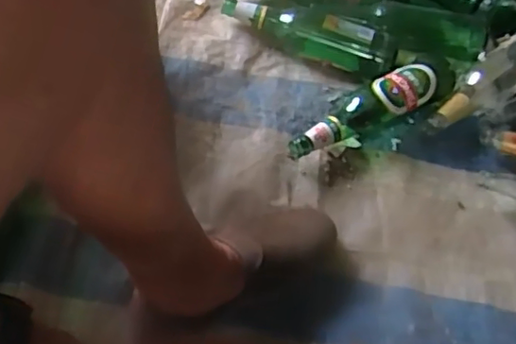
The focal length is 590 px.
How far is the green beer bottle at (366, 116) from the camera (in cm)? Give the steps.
Edge pixels: (289, 155), (445, 67)
Real span ≈ 24.7 cm
Span in the image = √((445 − 289)² + (155 − 67)²) = 179 px
Distance from the camera = focal length × real span / span in the image = 590 × 24.7 / 179 = 81.4 cm
